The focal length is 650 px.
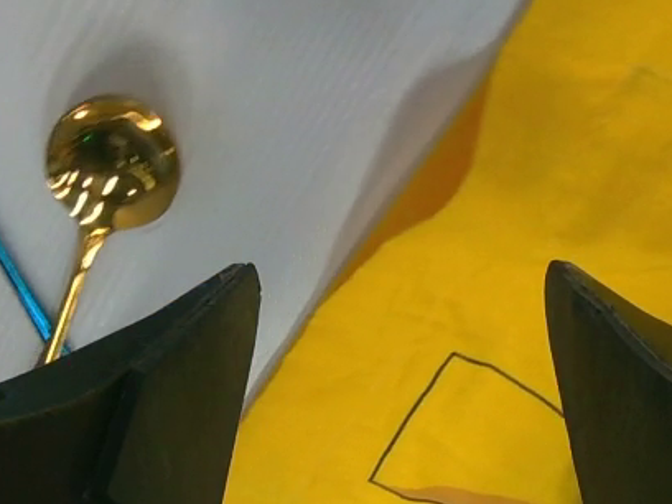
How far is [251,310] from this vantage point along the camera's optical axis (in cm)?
14.9

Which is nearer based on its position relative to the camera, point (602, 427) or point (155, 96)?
point (602, 427)

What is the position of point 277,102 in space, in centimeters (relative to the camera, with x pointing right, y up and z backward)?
(-2.0, 5.1, -21.7)

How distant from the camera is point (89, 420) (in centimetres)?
7.6

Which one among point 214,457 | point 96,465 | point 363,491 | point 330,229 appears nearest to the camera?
point 96,465

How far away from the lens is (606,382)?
0.340ft

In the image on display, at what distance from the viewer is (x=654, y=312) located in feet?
0.869

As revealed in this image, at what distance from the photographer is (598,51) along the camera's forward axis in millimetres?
205

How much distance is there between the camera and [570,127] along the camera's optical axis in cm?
22.0

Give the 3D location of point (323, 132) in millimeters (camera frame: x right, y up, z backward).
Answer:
(-4, 42, -223)

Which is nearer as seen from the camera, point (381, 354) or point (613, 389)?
point (613, 389)

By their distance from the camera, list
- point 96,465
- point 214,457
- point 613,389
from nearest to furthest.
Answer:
point 96,465, point 613,389, point 214,457

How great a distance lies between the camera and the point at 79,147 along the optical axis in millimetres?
211

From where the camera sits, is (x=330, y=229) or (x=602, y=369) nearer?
(x=602, y=369)

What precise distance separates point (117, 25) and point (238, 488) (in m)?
0.220

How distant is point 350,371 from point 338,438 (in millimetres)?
41

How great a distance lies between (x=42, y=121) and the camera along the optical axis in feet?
0.727

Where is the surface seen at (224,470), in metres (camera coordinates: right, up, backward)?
(-0.021, -0.042, -0.131)

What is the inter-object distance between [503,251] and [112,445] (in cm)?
19.0

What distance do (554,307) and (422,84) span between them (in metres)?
0.103

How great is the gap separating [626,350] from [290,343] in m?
0.195

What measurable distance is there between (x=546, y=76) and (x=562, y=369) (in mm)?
116

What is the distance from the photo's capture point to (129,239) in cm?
24.7
